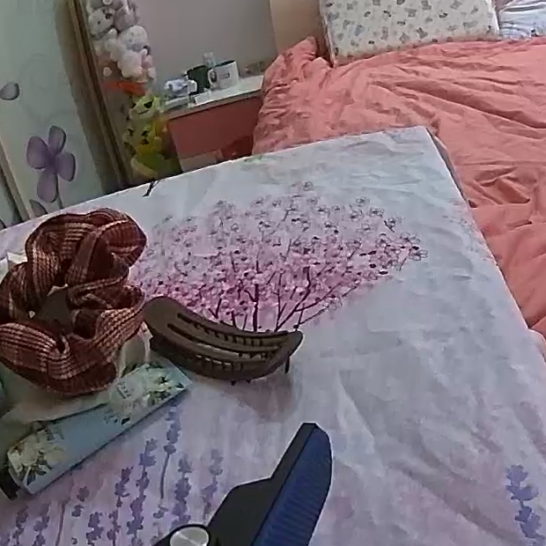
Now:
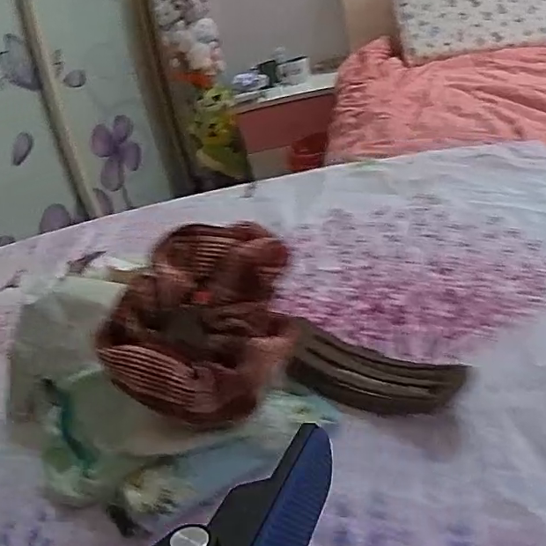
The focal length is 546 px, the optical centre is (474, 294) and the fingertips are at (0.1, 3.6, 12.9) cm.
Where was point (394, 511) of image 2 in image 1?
[227, 467]
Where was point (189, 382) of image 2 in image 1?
[54, 353]
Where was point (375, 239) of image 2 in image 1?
[249, 226]
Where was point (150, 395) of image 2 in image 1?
[24, 367]
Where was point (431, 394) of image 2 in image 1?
[267, 359]
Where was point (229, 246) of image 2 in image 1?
[88, 230]
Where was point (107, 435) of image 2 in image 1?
out of view
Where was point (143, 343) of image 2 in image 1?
[19, 320]
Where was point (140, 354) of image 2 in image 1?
[16, 330]
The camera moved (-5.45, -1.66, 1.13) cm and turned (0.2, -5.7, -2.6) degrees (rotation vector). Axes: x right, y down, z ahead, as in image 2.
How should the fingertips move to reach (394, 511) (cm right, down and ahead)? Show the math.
Match in image 1: (227, 467)
Lens distortion: too large to triangulate
Estimated depth ≈ 20.1 cm
Right of the camera ≈ -3.2 cm
Down from the camera ≈ 8.5 cm
From the fingertips = (right, down, depth) − fingertips = (-3.2, 8.5, 20.1) − (0.1, 3.6, 12.9) = (-3.3, 4.9, 7.2) cm
Would the fingertips close on that exact spot? no
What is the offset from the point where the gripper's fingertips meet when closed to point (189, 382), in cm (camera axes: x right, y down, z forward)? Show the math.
Match in image 1: (54, 353)
Lens distortion: too large to triangulate
Estimated depth ≈ 19.5 cm
Right of the camera ≈ -11.4 cm
Down from the camera ≈ 3.5 cm
From the fingertips = (right, down, depth) − fingertips = (-11.4, 3.5, 19.5) − (0.1, 3.6, 12.9) = (-11.5, -0.1, 6.6) cm
Would the fingertips close on that exact spot? no
